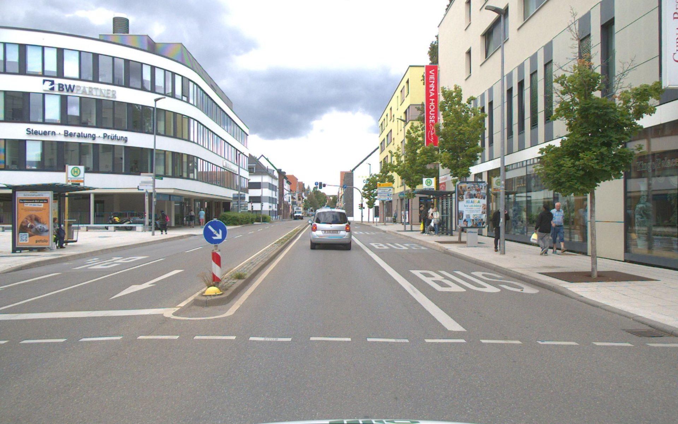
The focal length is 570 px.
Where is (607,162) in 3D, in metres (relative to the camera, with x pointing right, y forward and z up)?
(5.93, 12.84, 0.98)

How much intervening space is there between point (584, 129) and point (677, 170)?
3.83 m

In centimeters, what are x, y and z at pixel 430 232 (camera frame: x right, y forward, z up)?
(522, 3459, -140)

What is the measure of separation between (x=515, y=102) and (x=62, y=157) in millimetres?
37451

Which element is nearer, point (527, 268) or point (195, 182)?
point (527, 268)

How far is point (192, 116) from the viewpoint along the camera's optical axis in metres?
58.5

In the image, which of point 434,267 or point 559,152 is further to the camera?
point 434,267

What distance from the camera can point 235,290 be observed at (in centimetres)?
994

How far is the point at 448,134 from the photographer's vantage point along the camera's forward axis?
85.3 feet

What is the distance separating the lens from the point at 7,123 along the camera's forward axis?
4559cm

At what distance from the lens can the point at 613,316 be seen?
8.81 meters

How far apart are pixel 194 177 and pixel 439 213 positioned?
113 ft

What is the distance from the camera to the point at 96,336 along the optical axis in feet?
23.0

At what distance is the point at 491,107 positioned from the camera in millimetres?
30622

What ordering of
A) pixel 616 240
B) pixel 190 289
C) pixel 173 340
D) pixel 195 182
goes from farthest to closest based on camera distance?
pixel 195 182
pixel 616 240
pixel 190 289
pixel 173 340

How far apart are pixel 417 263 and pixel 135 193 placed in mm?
35707

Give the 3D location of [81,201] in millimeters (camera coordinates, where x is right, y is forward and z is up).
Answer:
(-25550, 55373, 643)

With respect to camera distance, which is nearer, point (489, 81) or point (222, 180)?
point (489, 81)

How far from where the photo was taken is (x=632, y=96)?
1326cm

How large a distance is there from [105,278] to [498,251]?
13249 mm

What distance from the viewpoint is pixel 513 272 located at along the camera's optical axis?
14.3 meters

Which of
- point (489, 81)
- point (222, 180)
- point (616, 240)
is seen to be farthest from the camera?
point (222, 180)

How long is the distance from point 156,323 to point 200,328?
76 cm
